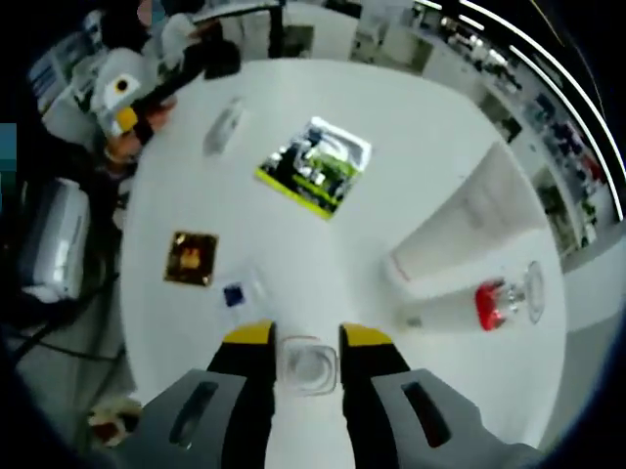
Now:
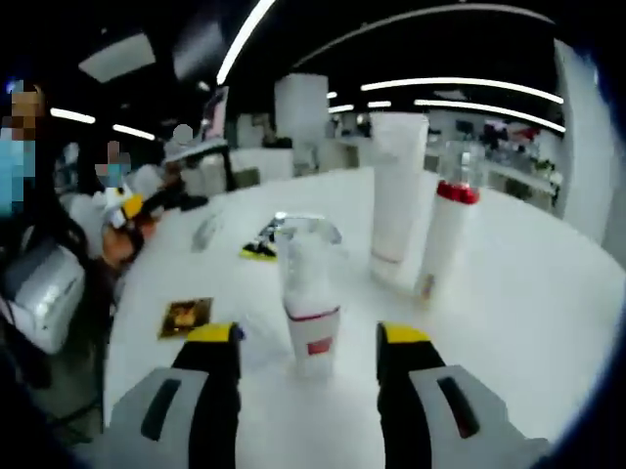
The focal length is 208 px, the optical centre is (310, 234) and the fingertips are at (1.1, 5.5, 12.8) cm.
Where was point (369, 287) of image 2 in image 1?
[371, 282]
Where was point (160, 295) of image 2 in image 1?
[166, 220]
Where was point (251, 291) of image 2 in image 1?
[259, 239]
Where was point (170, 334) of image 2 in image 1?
[177, 280]
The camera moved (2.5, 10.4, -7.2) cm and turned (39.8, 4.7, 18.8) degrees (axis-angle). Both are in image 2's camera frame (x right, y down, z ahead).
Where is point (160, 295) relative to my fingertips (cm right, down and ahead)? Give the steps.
Match in image 1: (166, 220)
Lens distortion: large, but it mostly cancels out here
Without the rotation = (166, 220) rotated by (-39.8, -4.7, -18.8) degrees = (114, 471)
Disparity in y = 471 - 295 = 176 px
Pixels from centre = 471 - 234 = 237 px
Depth = (focal length * move down - pixels from centre * move ahead) / disparity = (208 * 10.4 - 237 * (-7.2)) / 176 = (2163.2 - (-1706.4)) / 176 = 3869.6 / 176 = 22.0 cm
Right of the camera ~ -20.3 cm
Down from the camera ~ 8.4 cm
From the fingertips = (right, down, depth) - fingertips = (-20.3, 8.4, 22.0) - (1.1, 5.5, 12.8) = (-21.4, 2.9, 9.2) cm
If I closed now, would that point be between the fingertips? no
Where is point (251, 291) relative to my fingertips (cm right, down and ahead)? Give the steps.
Match in image 1: (259, 239)
Lens distortion: small
Without the rotation = (259, 239) rotated by (-39.8, -4.7, -18.8) degrees = (254, 447)
Disparity in y = 447 - 291 = 156 px
Pixels from centre = 447 - 234 = 213 px
Depth = (focal length * move down - pixels from centre * move ahead) / disparity = (208 * 10.4 - 213 * (-7.2)) / 156 = (2163.2 - (-1533.6)) / 156 = 3696.8 / 156 = 23.7 cm
Right of the camera ~ -7.0 cm
Down from the camera ~ 7.0 cm
From the fingertips = (right, down, depth) - fingertips = (-7.0, 7.0, 23.7) - (1.1, 5.5, 12.8) = (-8.1, 1.5, 10.9) cm
If I closed now, would that point be between the fingertips? no
